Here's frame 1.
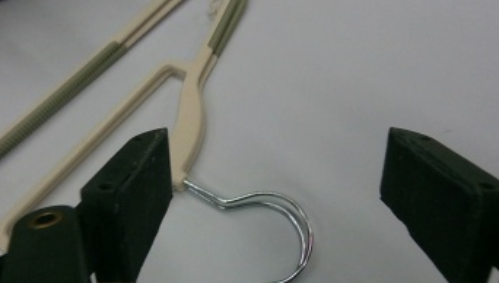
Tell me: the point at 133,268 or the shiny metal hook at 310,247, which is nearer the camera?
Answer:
The point at 133,268
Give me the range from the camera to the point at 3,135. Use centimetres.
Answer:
21.1 cm
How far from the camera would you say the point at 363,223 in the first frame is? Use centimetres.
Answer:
16.5 cm
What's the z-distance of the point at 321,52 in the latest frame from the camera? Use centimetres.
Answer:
24.2 cm
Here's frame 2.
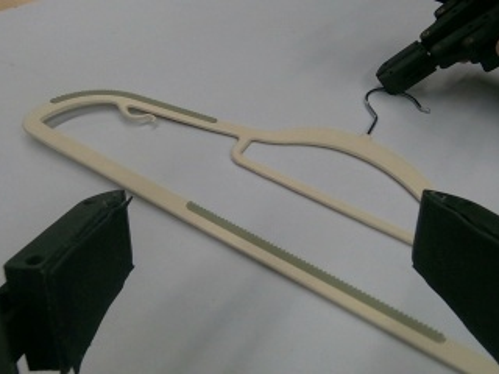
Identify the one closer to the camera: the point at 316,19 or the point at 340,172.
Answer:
The point at 340,172
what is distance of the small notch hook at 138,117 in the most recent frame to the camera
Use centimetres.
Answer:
24.3 cm
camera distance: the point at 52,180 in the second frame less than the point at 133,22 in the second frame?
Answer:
Yes
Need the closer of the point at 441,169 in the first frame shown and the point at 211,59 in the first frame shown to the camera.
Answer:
The point at 441,169 in the first frame shown
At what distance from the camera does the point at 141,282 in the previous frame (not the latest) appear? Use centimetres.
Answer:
15.7 cm
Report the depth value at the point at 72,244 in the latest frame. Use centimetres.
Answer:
6.8 cm
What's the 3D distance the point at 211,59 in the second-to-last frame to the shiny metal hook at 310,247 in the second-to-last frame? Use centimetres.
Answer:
15.6 cm
